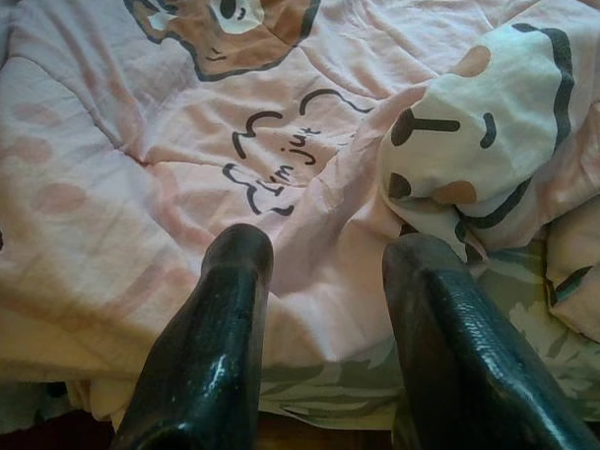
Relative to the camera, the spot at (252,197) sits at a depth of 25 centimetres.
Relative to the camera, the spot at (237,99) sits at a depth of 31 centimetres.
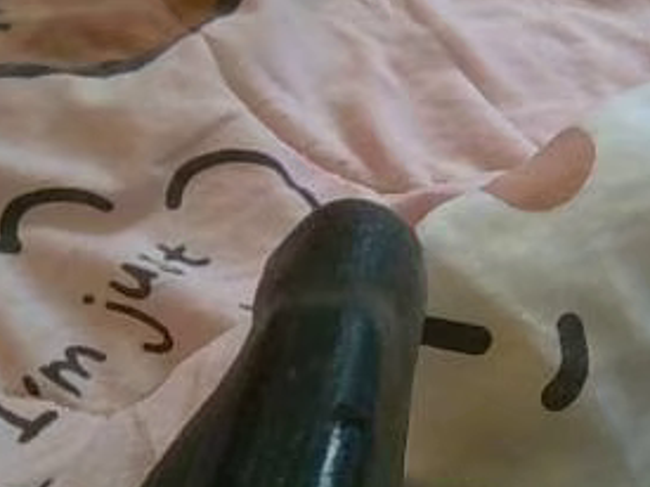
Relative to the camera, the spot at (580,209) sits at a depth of 17 centimetres.
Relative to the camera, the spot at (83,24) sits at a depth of 33 centimetres.
